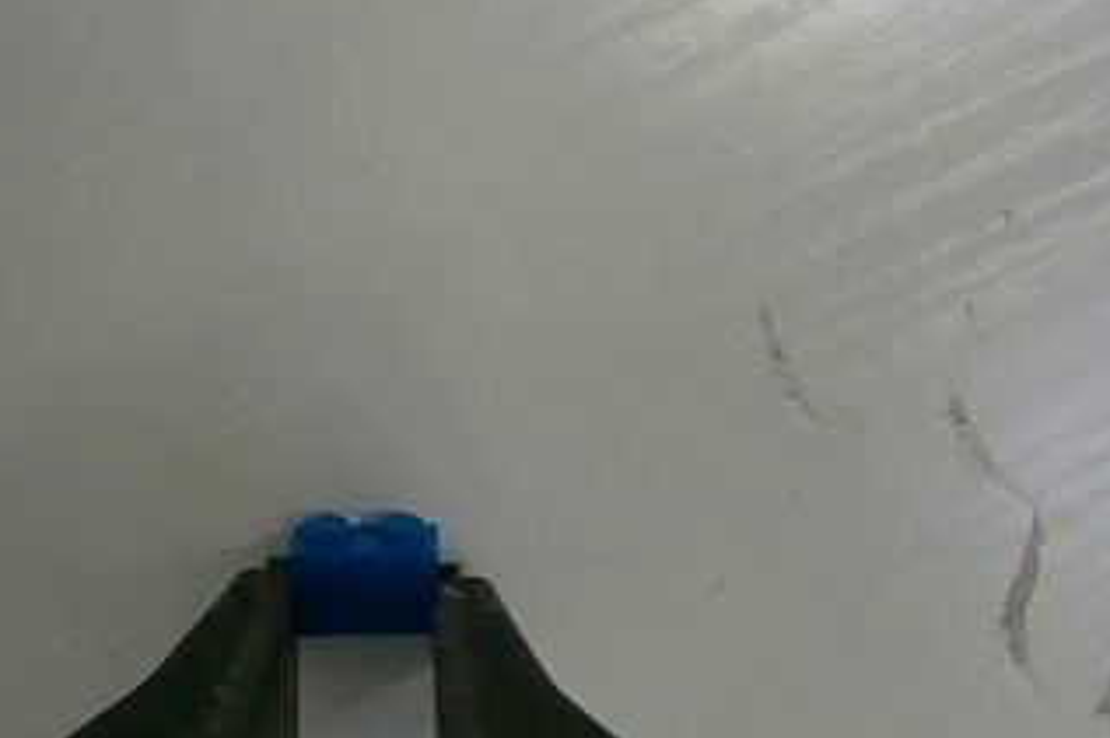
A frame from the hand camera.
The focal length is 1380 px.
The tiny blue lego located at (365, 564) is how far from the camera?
0.144 metres.

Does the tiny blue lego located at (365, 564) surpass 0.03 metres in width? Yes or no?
No.

